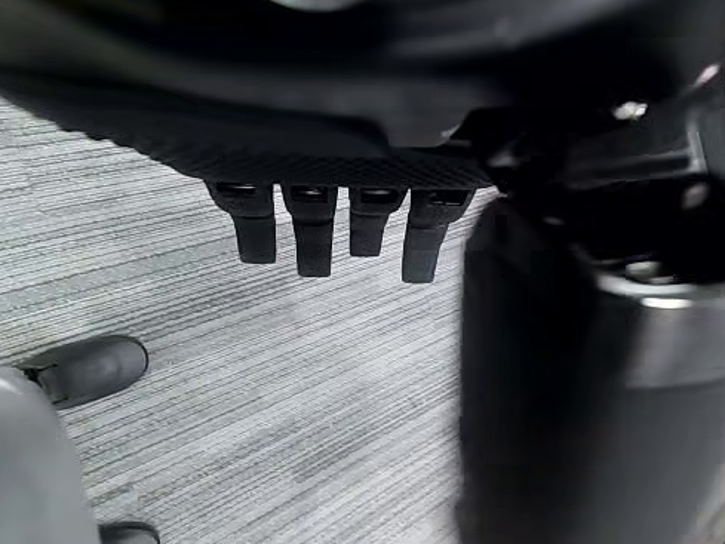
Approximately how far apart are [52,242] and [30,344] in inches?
4.49

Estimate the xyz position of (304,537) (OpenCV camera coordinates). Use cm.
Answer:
(-8.1, 37.5, 64.2)

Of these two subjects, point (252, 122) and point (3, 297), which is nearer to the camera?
point (252, 122)

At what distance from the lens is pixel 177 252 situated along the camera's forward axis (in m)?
0.560

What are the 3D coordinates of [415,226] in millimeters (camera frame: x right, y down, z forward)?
(18, -16, 153)

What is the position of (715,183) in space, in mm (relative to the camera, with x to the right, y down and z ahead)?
(51, -13, 64)

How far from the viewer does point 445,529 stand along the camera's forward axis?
76.1 cm

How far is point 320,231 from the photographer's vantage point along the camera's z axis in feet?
0.540

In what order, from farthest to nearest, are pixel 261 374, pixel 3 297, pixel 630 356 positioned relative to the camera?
pixel 261 374 → pixel 3 297 → pixel 630 356

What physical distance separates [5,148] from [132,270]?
0.181 meters

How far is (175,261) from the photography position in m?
0.560

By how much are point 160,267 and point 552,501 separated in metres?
0.550

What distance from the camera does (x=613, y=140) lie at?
0.217ft

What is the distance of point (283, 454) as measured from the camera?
627mm

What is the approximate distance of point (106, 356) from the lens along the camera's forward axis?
1.617 ft

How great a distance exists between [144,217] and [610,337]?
1.875ft

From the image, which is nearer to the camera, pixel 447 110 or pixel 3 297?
pixel 447 110

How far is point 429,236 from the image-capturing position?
6.29 inches

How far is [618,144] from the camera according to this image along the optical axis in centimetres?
6.6

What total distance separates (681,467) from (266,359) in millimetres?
583

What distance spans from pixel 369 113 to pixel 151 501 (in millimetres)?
622

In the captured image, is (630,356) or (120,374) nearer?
(630,356)

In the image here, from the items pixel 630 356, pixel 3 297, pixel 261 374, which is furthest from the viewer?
pixel 261 374
